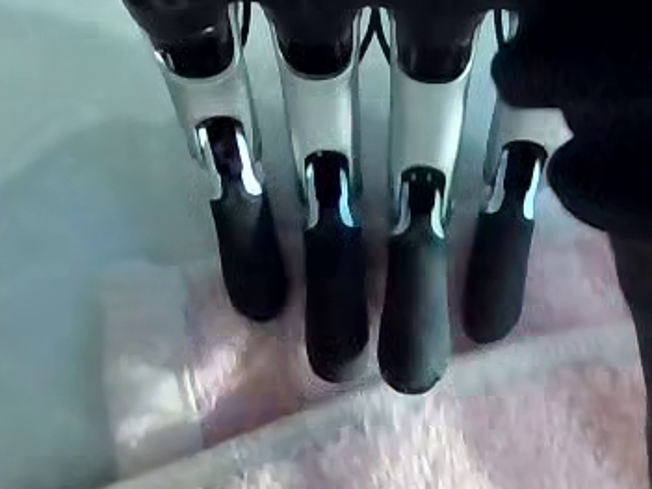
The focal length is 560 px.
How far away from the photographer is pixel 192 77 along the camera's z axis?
12.2 cm

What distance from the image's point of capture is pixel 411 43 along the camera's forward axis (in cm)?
9.6

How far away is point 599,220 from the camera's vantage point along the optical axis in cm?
5.3

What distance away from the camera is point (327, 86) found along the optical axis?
0.124 meters

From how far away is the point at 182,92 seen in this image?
4.99 inches
